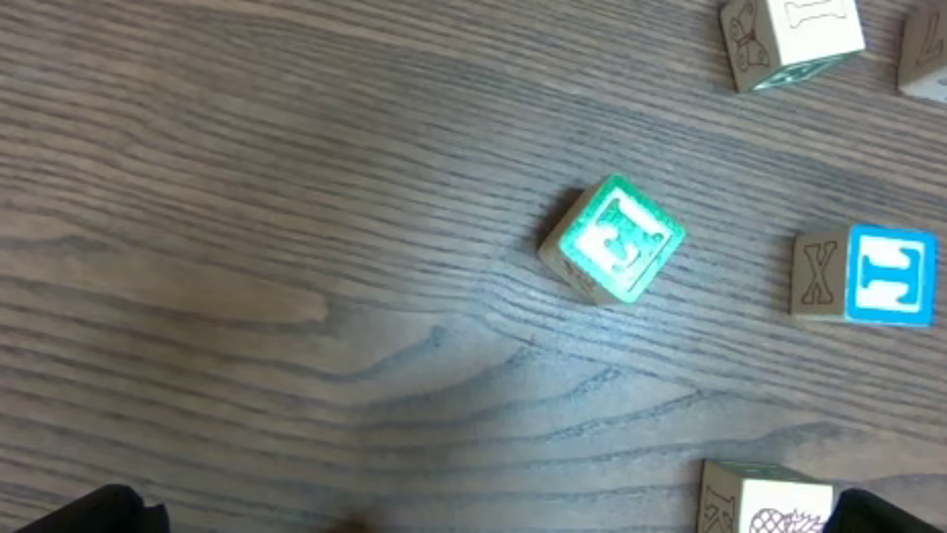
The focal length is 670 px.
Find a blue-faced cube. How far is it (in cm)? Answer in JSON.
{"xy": [862, 266], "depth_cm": 20.9}
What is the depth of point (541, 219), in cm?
23.1
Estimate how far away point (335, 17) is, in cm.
22.7
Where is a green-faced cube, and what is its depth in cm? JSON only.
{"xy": [617, 237], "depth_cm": 20.1}
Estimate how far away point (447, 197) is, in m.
0.228
